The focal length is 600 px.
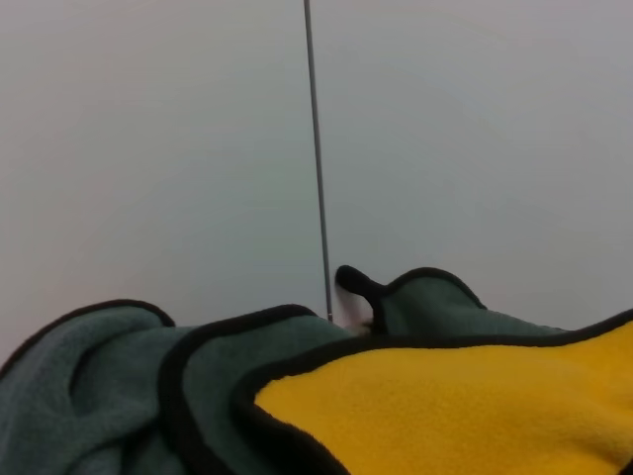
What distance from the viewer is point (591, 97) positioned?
1.448ft

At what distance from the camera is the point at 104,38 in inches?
12.25

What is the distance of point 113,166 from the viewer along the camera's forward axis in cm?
31.9

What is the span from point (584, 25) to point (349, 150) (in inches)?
7.88

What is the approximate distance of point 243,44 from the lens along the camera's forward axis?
0.34 meters

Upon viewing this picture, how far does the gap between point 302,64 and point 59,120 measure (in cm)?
13.6

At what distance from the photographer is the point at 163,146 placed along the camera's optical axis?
327mm

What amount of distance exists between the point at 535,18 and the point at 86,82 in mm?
292

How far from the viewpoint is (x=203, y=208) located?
0.34 metres

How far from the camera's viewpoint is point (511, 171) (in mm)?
426

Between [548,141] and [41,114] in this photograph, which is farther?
[548,141]

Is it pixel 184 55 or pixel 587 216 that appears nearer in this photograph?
pixel 184 55

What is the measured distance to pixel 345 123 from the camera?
367mm

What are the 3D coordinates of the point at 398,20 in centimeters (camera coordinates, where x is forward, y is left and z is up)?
(37.1, -5.4, 13.4)

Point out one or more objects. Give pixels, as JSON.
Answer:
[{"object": "towel", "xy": [415, 406]}]

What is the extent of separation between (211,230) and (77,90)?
100mm

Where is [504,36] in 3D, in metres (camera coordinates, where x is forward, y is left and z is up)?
(0.402, -0.129, 0.135)
